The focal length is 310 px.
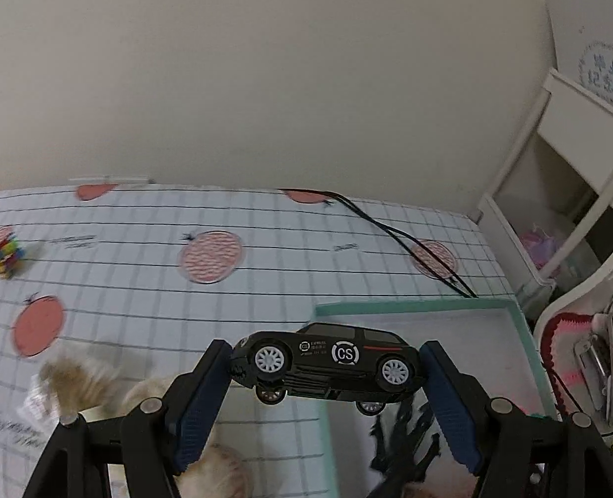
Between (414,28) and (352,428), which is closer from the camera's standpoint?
(352,428)

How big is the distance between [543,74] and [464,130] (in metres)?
0.19

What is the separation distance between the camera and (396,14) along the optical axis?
28.9 centimetres

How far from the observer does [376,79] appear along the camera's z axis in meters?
0.36

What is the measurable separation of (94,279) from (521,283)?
56.8 centimetres

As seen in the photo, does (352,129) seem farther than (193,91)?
Yes

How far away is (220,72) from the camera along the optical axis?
0.34 metres

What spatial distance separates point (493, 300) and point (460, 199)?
29.2 centimetres

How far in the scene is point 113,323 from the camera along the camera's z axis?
225 millimetres

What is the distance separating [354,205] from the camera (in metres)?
0.38

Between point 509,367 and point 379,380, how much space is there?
262 millimetres

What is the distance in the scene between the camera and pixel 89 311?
22.6 centimetres

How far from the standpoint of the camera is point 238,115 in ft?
1.25

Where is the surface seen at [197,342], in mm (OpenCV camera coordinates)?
(-91, 76, 233)

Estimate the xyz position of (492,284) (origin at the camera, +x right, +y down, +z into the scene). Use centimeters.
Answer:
(24.2, 4.5, 34.3)

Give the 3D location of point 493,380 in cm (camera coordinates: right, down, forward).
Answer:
(18.4, 12.9, 24.1)

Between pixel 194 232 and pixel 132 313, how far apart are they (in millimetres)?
112

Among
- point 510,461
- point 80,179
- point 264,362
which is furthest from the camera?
point 80,179

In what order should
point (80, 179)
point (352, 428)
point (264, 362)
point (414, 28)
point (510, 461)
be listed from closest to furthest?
point (510, 461)
point (264, 362)
point (352, 428)
point (414, 28)
point (80, 179)

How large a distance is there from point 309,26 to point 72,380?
428 millimetres

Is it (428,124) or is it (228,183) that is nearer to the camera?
(428,124)

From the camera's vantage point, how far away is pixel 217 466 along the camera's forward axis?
0.15 meters

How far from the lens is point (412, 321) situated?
0.888 feet
